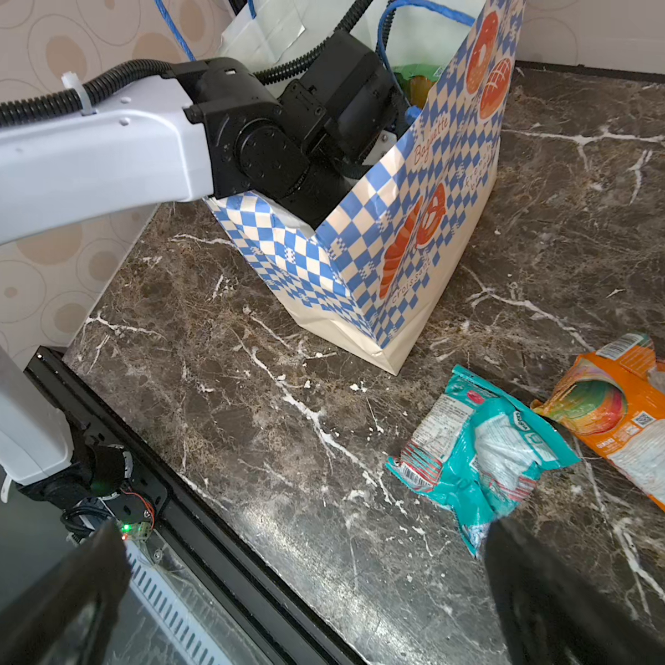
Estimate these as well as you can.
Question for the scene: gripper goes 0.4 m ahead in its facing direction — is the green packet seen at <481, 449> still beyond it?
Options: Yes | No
No
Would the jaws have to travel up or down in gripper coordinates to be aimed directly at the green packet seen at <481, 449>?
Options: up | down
down
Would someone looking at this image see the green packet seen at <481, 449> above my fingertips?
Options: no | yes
yes
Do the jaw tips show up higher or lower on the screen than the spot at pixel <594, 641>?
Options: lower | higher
higher
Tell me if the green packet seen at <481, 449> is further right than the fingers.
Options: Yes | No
Yes
